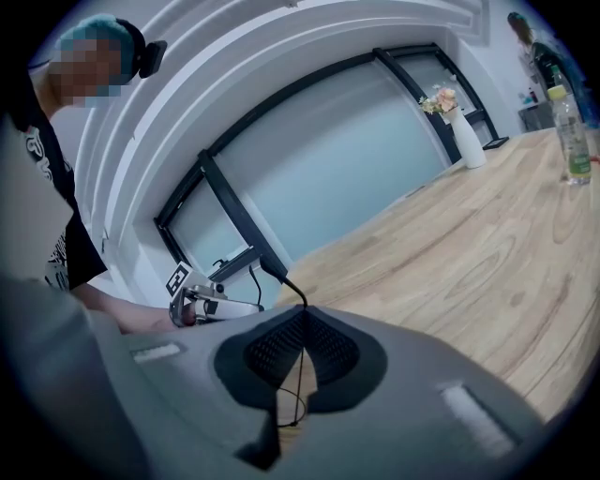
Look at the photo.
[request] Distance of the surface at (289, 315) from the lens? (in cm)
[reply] Looks like 9.6 centimetres.
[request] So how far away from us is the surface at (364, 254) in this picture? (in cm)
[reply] It's roughly 39.0 centimetres from the lens.
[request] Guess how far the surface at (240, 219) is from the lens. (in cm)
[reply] It's 100.2 centimetres away.
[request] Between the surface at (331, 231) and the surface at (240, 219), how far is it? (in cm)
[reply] The distance is about 69.2 centimetres.
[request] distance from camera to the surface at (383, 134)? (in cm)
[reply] Approximately 86.9 centimetres.
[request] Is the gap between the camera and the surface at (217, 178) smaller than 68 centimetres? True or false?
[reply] false
